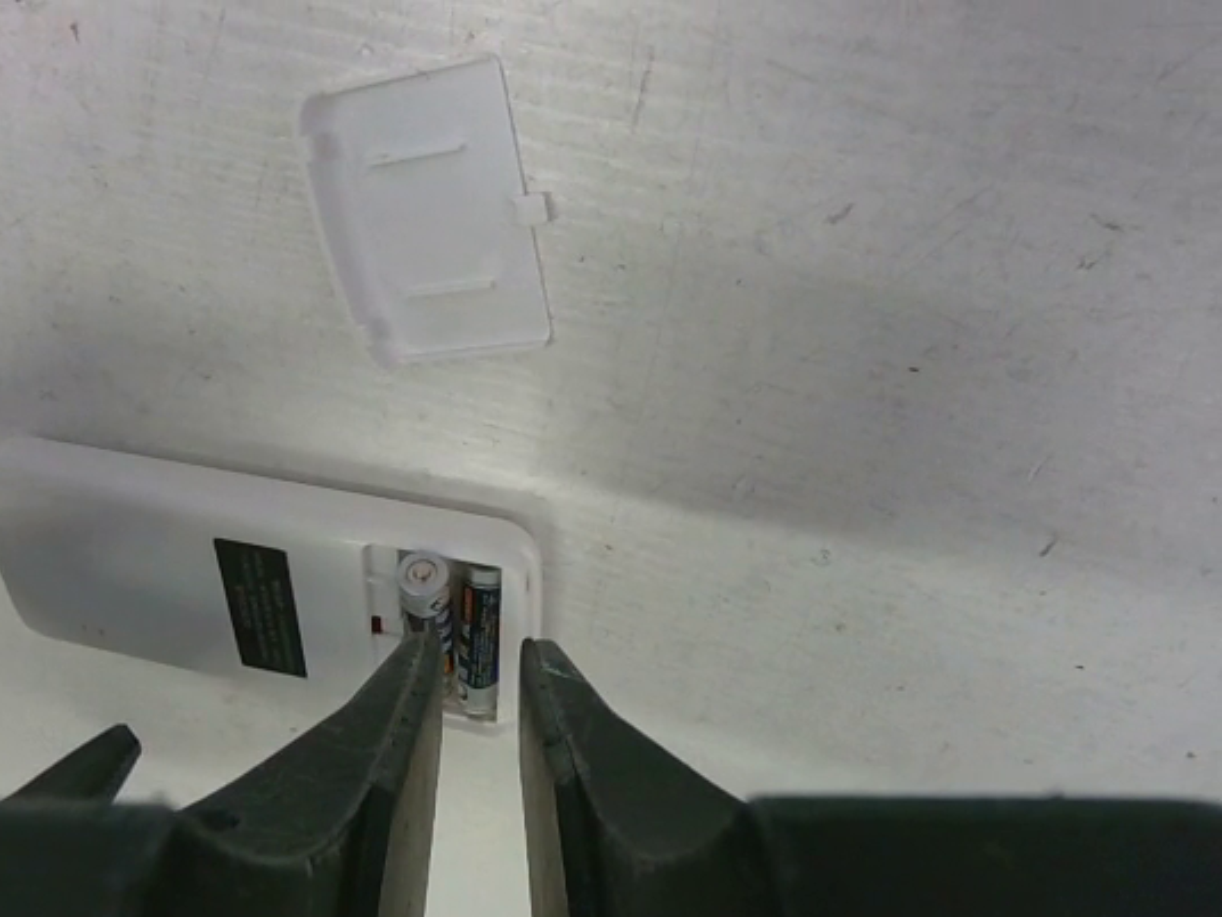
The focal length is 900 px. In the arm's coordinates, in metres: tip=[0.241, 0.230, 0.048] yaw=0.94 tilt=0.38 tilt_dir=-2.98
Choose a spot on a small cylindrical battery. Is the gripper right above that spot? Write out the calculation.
Small cylindrical battery: at (482, 580)
Where the gripper would land: (541, 511)
Gap right in the image ≈ -0.009 m
Gap up in the image ≈ -0.011 m
Image right, in the arm's axes = (cos(yaw), sin(yaw)) = (cos(0.94), sin(0.94)) = (0.590, 0.808)
Image up, in the arm's axes = (-sin(yaw), cos(yaw)) = (-0.808, 0.590)
Move = gap right × image right + gap up × image up = -0.009 × (0.590, 0.808) + (-0.011) × (-0.808, 0.590) = (0.004, -0.014) m
Goal = tip + move = (0.241, 0.230) + (0.004, -0.014) = (0.245, 0.216) m
Length of the move = √(0.004² + (-0.014)²) = 0.015 m
Lined up (within 0.02 m)? 0.015 < 0.02, so yes
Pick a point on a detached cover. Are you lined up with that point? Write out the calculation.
Detached cover: at (425, 213)
Where the gripper would land: (541, 511)
Gap right in the image ≈ -0.023 m
Gap up in the image ≈ 0.059 m
Image right, in the arm's axes = (cos(yaw), sin(yaw)) = (cos(0.94), sin(0.94)) = (0.590, 0.808)
Image up, in the arm's axes = (-sin(yaw), cos(yaw)) = (-0.808, 0.590)
Move = gap right × image right + gap up × image up = -0.023 × (0.590, 0.808) + 0.059 × (-0.808, 0.590) = (-0.061, 0.016) m
Goal = tip + move = (0.241, 0.230) + (-0.061, 0.016) = (0.180, 0.246) m
Length of the move = √((-0.061)² + 0.016²) = 0.063 m
Lined up (within 0.02 m)? 0.063 ≥ 0.02, so no
